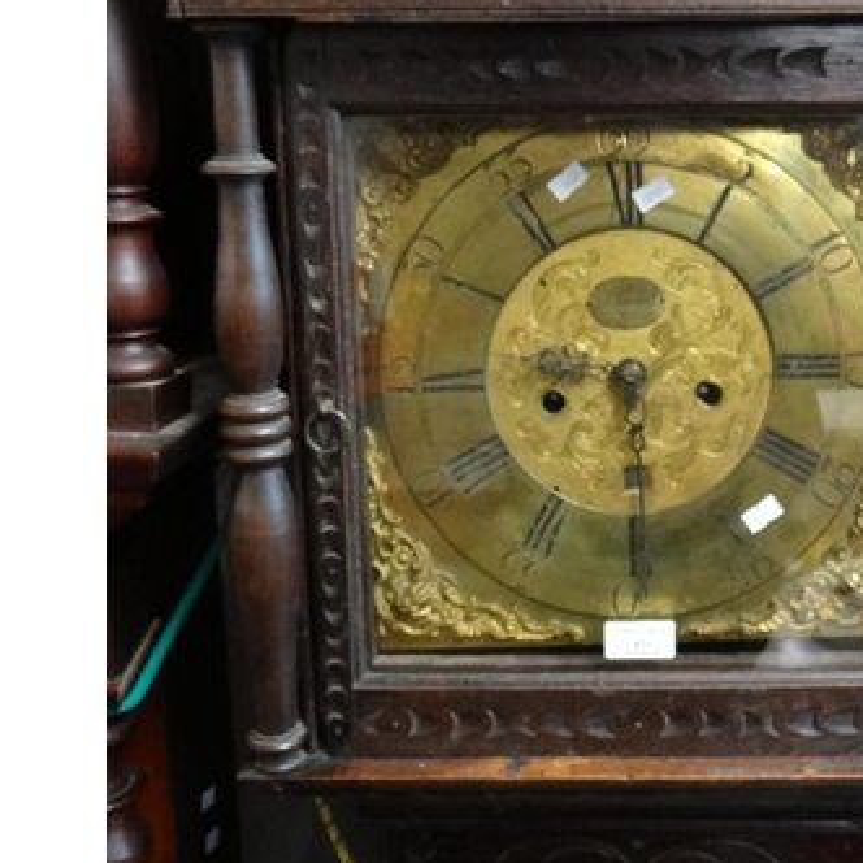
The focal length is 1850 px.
depth to the clock door frame ... 105.2cm.
